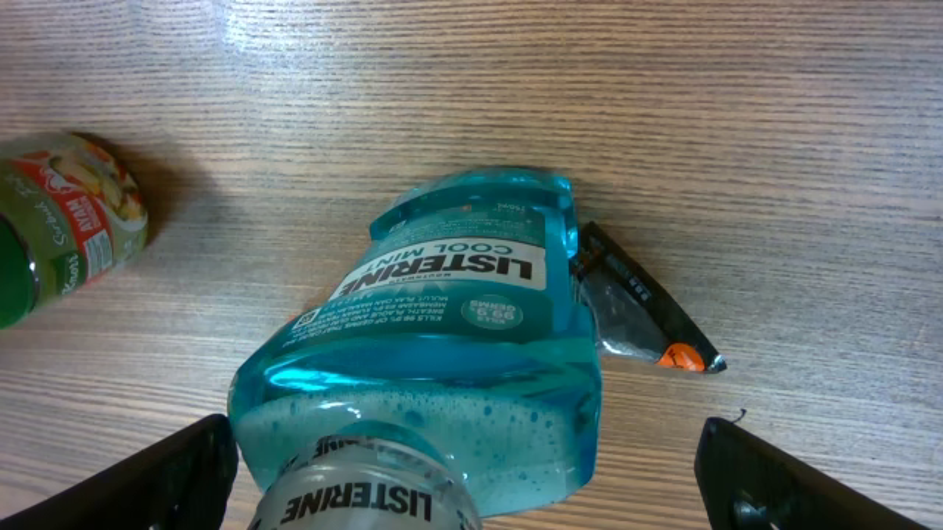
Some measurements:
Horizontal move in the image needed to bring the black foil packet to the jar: left.
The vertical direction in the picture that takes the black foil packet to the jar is up.
